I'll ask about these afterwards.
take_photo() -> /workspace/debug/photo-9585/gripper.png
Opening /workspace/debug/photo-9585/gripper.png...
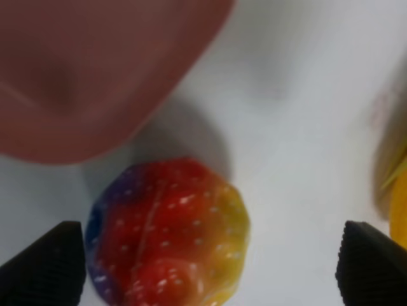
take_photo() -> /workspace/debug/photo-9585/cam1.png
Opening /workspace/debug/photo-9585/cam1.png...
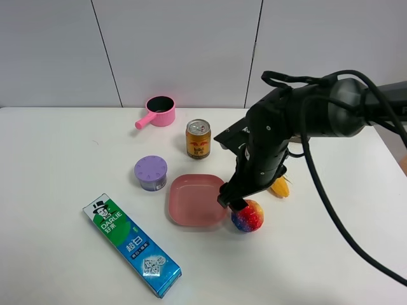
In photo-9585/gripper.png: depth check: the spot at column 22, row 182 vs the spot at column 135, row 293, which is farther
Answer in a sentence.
The spot at column 22, row 182 sits farther back.
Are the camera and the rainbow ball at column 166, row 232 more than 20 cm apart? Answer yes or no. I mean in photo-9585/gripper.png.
No.
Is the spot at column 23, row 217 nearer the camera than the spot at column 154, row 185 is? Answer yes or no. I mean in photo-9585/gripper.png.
No.
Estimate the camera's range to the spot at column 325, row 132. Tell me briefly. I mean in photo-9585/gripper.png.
About 16.6 cm from the camera.
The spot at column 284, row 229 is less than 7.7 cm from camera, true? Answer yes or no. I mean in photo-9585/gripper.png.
No.
